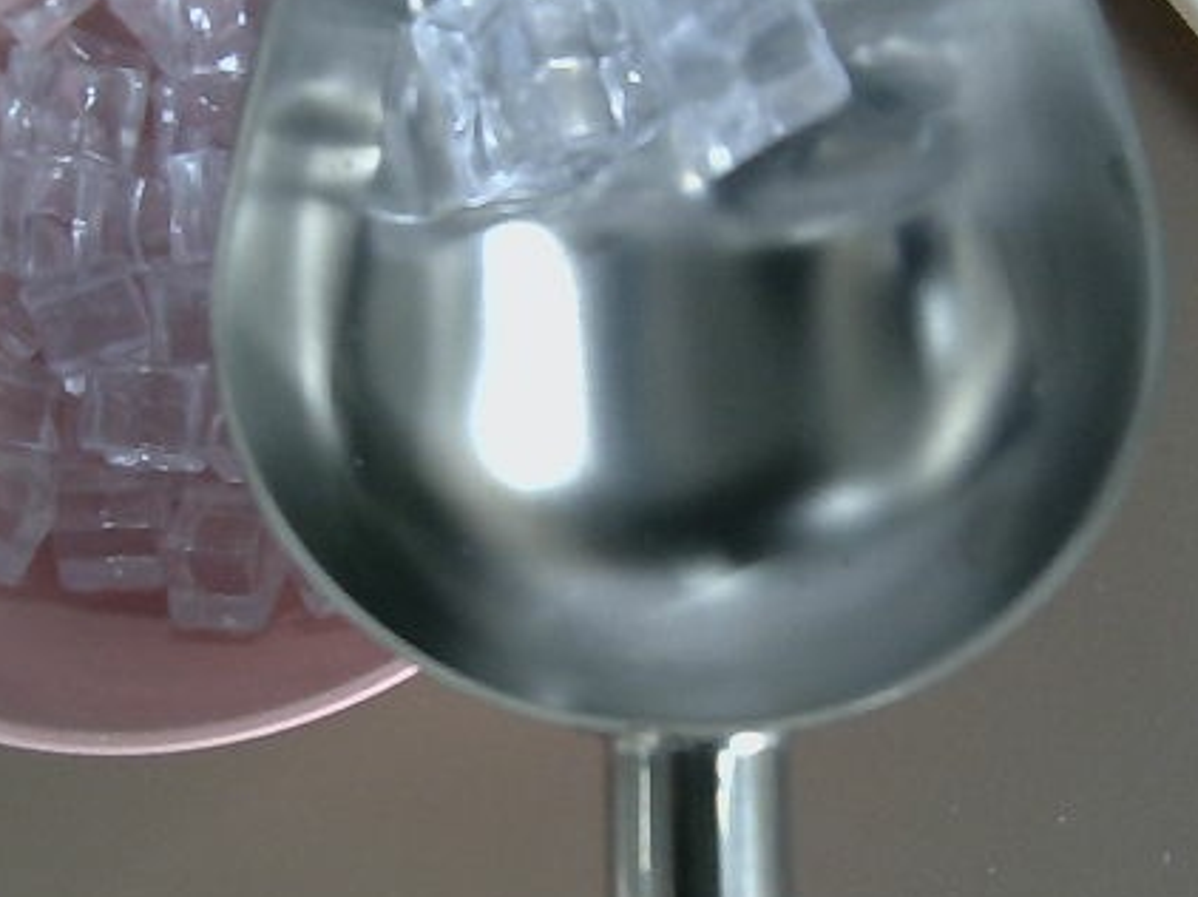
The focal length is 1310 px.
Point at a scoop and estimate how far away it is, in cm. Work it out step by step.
Pixel: (685, 464)
Edges: (279, 527), (1097, 527)
Span in pixels = 1097 - 279 = 818 px
Real span: about 8.5 cm
Depth = focal length * real span / span in pixels = 1310 * 8.5 / 818 = 13.6 cm
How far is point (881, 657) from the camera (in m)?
0.13
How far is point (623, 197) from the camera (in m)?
0.14
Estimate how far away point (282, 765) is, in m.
0.30
